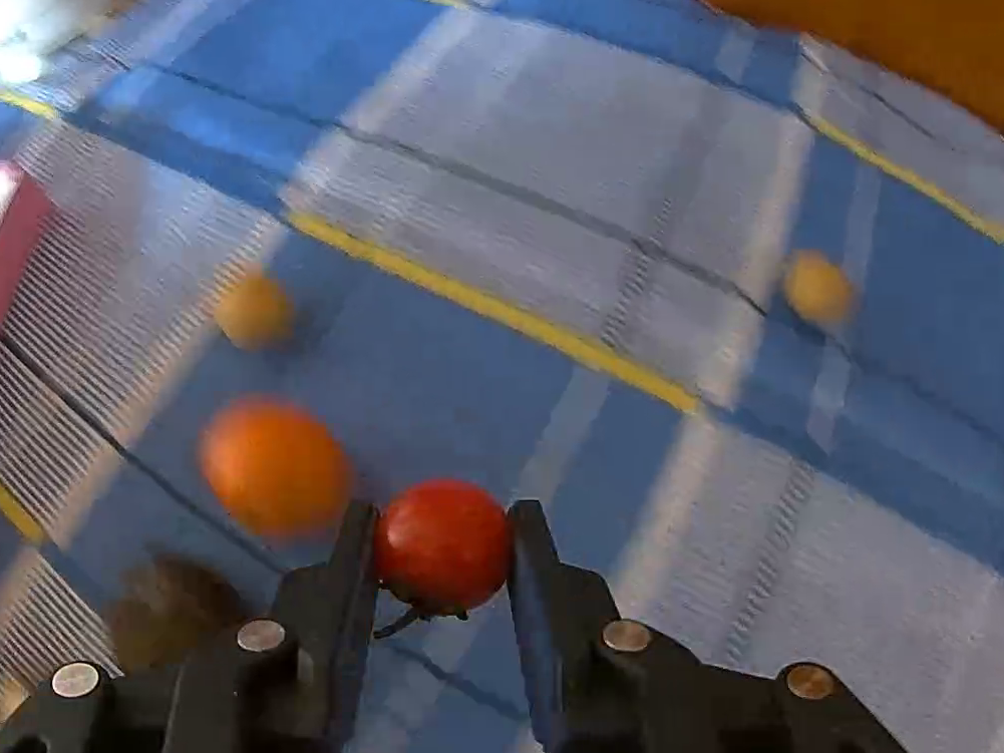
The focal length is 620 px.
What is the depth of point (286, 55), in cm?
28.0
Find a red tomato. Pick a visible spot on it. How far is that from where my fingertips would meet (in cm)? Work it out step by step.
Where the fingertips would meet: at (447, 523), depth ≈ 12.9 cm
Red tomato: at (442, 543), depth ≈ 10.7 cm
Ahead = object depth - fingertip depth = 10.7 - 12.9 = -2.2 cm
Right of the fingertips ≈ -0.1 cm
Down from the fingertips ≈ -0.2 cm
Total distance = √(ahead² + right² + down²) = √((-2.2)² + (-0.1)² + (-0.2)²) = 2.2 cm
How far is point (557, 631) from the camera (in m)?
0.082
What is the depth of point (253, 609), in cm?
17.3
